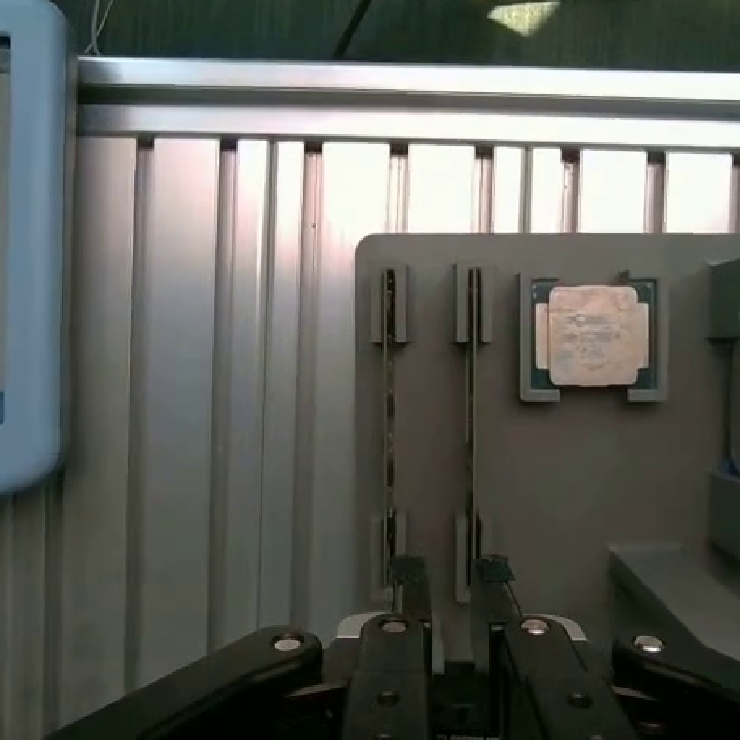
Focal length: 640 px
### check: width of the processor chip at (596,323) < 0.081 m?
Yes.

